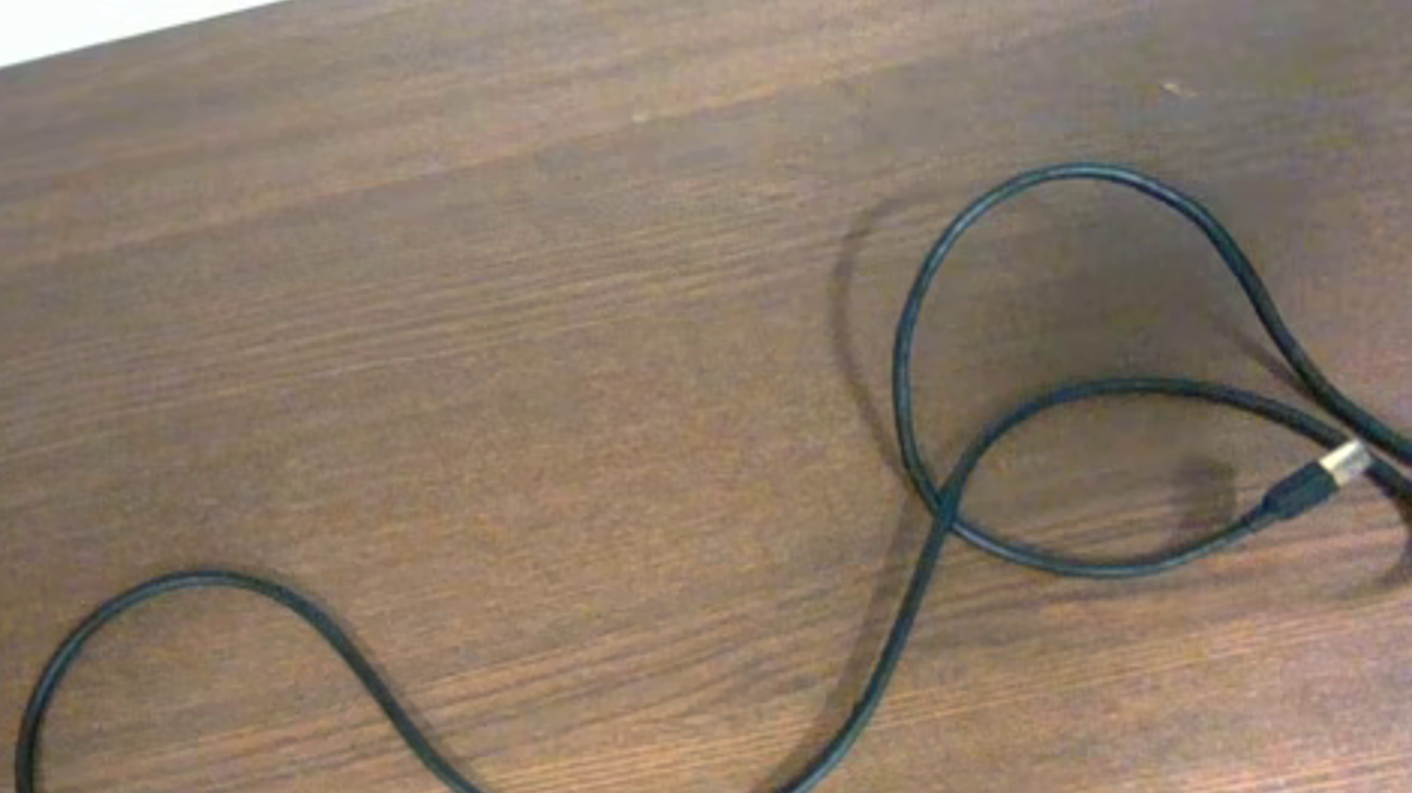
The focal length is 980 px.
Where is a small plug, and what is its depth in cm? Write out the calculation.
Location: (1299, 494)
Edge pixels: (1265, 513), (1368, 451)
Span in pixels = √((1368 - 1265)² + (513 - 451)²) = 120 px
Physical span ≈ 4.1 cm
Depth = focal length × physical span / span in pixels = 980 × 4.1 / 120 = 33.5 cm
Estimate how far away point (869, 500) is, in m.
0.367
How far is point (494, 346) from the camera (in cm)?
41.5
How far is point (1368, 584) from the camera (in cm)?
33.3
